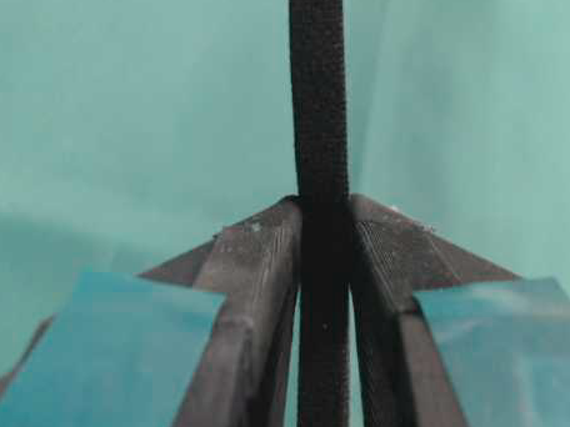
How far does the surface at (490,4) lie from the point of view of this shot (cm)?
about 51.4 cm

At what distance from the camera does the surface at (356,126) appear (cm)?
about 42.6 cm

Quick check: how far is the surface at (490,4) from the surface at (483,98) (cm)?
about 8.7 cm

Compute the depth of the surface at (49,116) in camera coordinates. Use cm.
about 38.4 cm

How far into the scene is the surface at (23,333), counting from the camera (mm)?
about 333 mm

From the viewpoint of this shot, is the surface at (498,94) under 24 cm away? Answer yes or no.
no

